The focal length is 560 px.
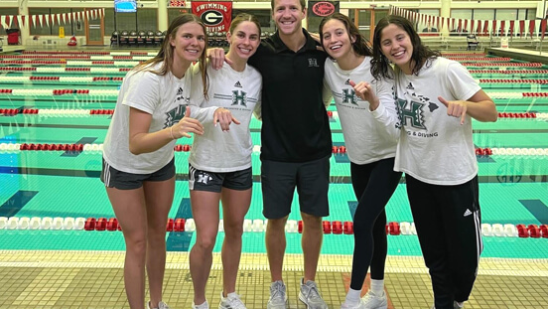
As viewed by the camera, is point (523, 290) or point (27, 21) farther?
point (27, 21)

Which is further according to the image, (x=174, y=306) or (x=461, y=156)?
(x=174, y=306)

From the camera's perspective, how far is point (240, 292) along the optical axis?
114 inches

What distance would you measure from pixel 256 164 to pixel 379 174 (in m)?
4.03

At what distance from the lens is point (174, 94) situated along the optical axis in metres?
2.29

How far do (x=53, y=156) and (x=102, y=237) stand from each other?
2662 mm

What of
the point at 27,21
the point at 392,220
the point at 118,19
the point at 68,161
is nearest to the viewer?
the point at 392,220

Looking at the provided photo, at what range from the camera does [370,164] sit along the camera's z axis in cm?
258

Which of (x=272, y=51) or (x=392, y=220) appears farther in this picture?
(x=392, y=220)

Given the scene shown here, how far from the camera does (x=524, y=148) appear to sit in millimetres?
6801

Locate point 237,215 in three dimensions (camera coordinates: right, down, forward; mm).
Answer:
(-169, 283, 2603)

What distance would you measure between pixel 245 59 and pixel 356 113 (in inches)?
22.2

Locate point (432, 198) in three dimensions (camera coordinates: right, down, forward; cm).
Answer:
(68, 19, 236)

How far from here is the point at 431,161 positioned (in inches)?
90.2

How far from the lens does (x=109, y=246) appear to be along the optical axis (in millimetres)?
4230

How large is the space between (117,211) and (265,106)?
2.70 ft

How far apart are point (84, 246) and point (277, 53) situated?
244 cm

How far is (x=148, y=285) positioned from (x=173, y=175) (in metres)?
0.75

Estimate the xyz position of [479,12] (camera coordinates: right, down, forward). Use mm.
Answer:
(10833, -7501, 29254)

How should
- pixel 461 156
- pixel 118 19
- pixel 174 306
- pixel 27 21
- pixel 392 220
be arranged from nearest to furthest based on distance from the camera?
pixel 461 156
pixel 174 306
pixel 392 220
pixel 27 21
pixel 118 19

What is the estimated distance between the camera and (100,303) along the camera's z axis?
2740 millimetres

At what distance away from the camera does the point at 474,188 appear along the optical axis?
232 centimetres

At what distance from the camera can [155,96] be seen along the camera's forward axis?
2.19 metres
